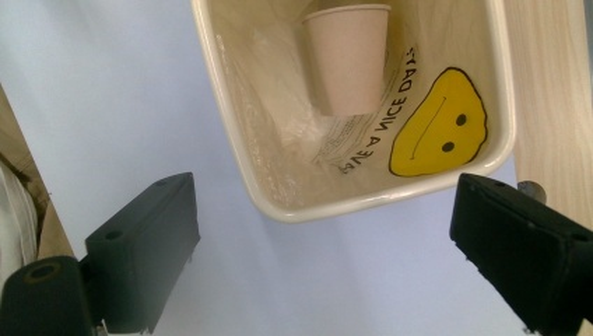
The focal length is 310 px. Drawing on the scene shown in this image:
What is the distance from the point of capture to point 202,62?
0.302m

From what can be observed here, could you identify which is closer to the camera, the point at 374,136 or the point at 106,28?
the point at 374,136

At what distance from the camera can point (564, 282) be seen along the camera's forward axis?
2.39 inches

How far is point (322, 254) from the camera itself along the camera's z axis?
1.119 feet

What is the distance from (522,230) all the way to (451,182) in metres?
0.110

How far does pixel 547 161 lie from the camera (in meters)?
0.343

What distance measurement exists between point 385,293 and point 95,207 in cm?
33.8

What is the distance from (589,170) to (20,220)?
2.326 feet

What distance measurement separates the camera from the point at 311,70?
29.4cm

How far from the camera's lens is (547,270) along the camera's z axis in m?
0.063

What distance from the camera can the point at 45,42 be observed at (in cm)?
29.7

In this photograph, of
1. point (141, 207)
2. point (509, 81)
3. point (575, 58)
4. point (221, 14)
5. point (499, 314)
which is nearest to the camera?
point (141, 207)

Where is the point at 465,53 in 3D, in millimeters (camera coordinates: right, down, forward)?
(107, -72, 191)

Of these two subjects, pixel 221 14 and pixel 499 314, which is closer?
pixel 221 14

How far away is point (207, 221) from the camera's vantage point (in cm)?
33.4

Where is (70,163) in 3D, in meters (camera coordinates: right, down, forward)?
(-0.240, -0.005, 0.321)

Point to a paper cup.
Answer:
(347, 59)

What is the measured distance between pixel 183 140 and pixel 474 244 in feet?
0.950
